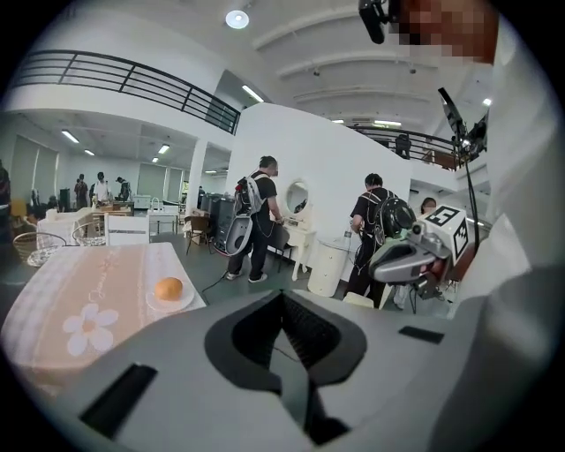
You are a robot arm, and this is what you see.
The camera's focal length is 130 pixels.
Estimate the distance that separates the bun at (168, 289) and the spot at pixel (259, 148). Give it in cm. Best guess: 321 centimeters.
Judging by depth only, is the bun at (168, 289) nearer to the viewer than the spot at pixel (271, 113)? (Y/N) Y.
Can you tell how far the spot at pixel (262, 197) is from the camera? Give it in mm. Somewhere near 1424 millimeters.
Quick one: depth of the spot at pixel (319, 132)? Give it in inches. 82 inches or so.
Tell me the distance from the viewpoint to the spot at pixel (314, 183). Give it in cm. The depth is 220 centimeters.
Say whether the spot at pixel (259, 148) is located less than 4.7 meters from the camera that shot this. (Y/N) Y.
